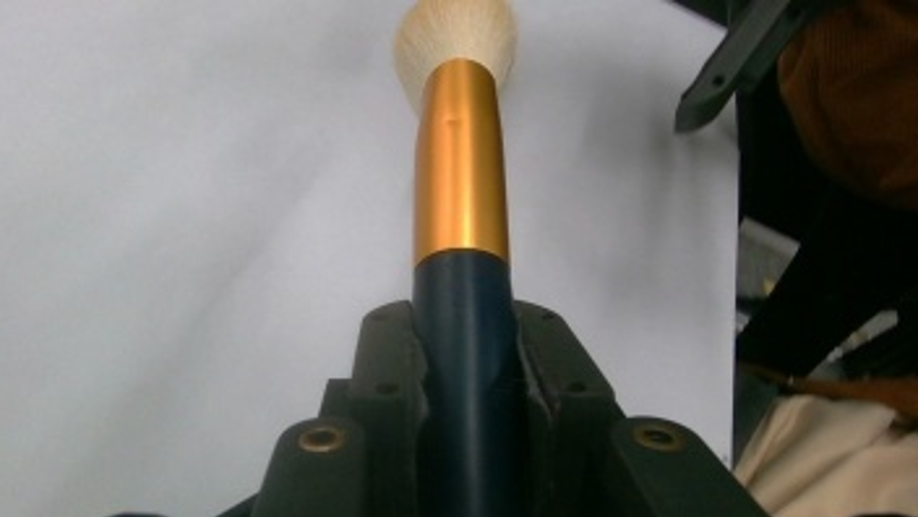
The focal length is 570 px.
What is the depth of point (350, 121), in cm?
25.2
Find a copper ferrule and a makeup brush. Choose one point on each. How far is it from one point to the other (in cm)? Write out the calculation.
Copper ferrule: pixel (460, 147), depth ≈ 9.4 cm
Makeup brush: pixel (455, 35), depth ≈ 10.5 cm
Gap across the image ≈ 2.4 cm
Depth gap = 10.5 − 9.4 = 1.1 cm
Total distance = √(gap across the image² + depth gap²) = √(2.4² + 1.1²) = 2.6 cm
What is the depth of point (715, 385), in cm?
22.1
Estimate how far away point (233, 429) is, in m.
0.16
